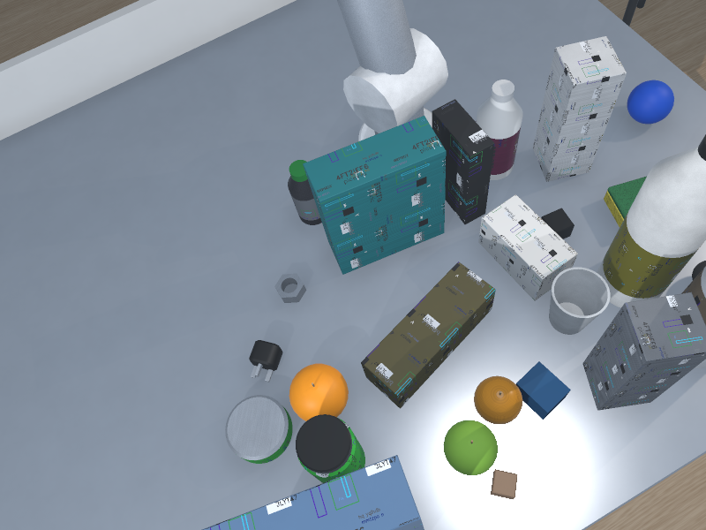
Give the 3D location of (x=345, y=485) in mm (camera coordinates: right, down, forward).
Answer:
(-6, 184, 496)

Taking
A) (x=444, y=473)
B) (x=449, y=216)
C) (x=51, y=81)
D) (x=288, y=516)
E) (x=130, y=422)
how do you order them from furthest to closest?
1. (x=51, y=81)
2. (x=449, y=216)
3. (x=130, y=422)
4. (x=444, y=473)
5. (x=288, y=516)

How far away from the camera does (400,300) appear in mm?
873

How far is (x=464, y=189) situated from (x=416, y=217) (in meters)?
0.078

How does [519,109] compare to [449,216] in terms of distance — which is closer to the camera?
[519,109]

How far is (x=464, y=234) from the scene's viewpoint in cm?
90.9

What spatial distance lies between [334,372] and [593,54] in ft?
1.736

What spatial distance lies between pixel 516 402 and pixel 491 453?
0.234 ft

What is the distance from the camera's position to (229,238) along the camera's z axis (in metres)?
0.960

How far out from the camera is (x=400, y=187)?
2.510 feet

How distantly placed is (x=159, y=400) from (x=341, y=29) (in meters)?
0.756

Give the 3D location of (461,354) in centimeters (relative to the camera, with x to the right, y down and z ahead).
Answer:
(15.0, 12.4, 82.4)

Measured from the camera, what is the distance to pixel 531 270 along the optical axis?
796mm

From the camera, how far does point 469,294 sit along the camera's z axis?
2.588 ft

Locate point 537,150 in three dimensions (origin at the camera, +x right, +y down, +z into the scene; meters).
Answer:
(0.292, -0.181, 0.941)

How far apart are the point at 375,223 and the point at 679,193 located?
1.204 feet

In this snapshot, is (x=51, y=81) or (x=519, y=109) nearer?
(x=519, y=109)

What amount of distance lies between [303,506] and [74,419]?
508mm

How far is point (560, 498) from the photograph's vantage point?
0.726m

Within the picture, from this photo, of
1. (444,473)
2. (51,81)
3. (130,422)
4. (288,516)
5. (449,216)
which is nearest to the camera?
(288,516)

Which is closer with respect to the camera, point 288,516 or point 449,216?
point 288,516

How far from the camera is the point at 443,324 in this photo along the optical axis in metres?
0.774

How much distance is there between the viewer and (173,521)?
771mm
